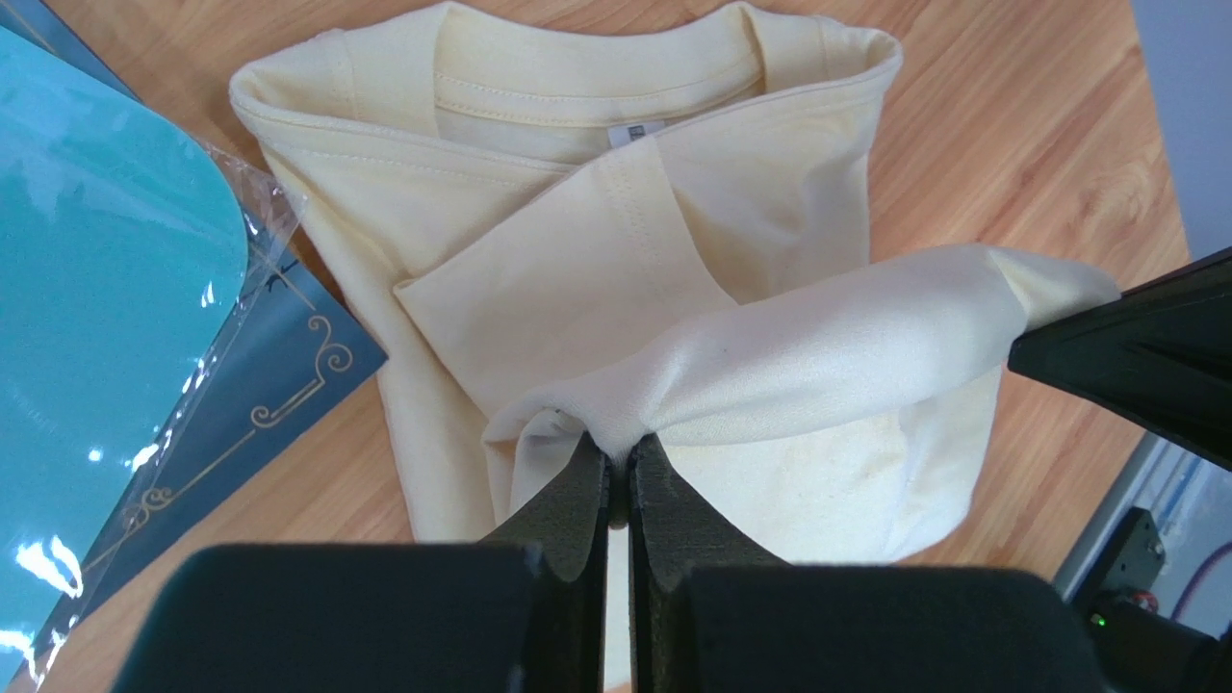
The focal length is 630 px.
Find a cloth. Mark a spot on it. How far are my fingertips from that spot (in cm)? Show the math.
Where the fingertips would meet: pixel (621, 433), depth ≈ 14.9 cm
Cloth: pixel (627, 290), depth ≈ 22.4 cm
Forward = object depth - fingertip depth = 22.4 - 14.9 = 7.5 cm
Right of the fingertips ≈ 0.2 cm
Down from the fingertips ≈ -4.1 cm
Straight-line distance = √(forward² + right² + down²) = √(7.5² + 0.2² + (-4.1)²) = 8.5 cm
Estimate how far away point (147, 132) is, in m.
0.150
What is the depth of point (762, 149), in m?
0.241
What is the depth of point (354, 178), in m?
0.187
